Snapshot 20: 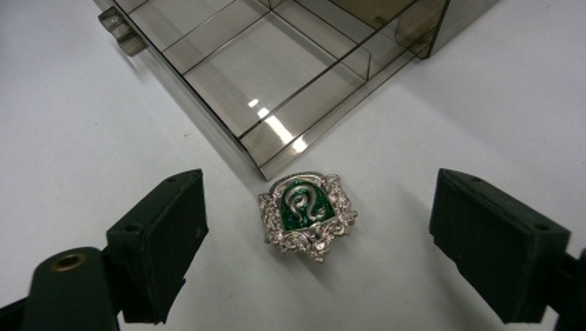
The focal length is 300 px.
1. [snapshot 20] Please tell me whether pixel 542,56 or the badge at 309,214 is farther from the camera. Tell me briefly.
Pixel 542,56, I'd say.
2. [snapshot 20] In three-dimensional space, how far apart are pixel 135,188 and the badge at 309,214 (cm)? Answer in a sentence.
I get 8.1 cm.
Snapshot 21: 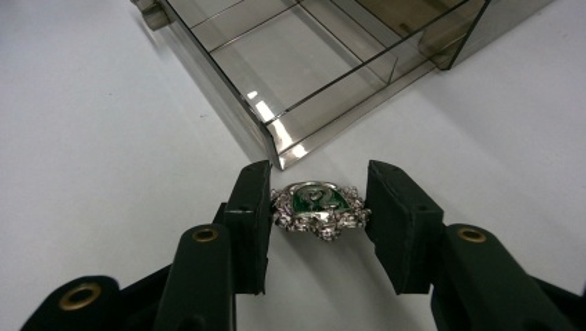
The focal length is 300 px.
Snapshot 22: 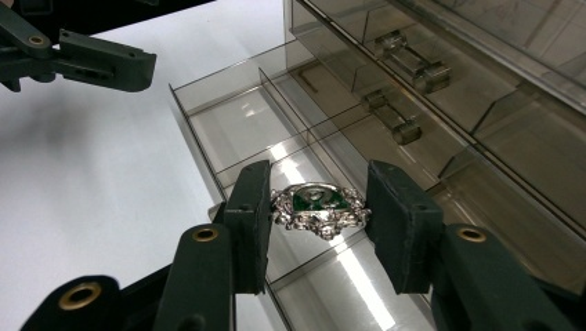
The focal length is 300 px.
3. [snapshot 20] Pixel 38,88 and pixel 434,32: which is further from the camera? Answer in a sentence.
The more distant is pixel 38,88.
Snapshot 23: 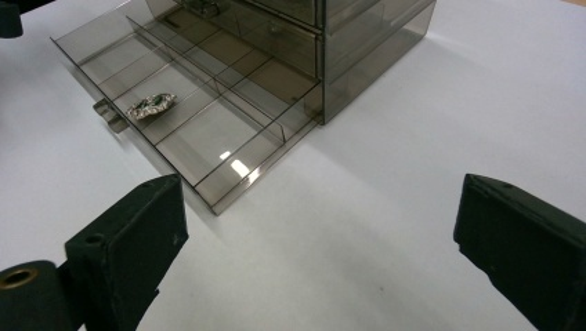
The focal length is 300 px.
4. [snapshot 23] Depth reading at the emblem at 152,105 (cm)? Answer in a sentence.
Its depth is about 23.0 cm.
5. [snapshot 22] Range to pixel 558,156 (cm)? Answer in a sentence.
It's 9.3 cm away.
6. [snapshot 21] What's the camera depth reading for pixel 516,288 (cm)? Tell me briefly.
Depth: 4.9 cm.
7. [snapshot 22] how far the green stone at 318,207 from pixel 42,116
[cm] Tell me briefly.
Roughly 25.8 cm in a straight line.
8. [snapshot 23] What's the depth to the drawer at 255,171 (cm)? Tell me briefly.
Somewhere near 19.6 cm.
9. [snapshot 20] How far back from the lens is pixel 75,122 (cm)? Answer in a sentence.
Pixel 75,122 sits about 15.5 cm away.
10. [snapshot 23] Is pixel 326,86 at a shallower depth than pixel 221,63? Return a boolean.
True
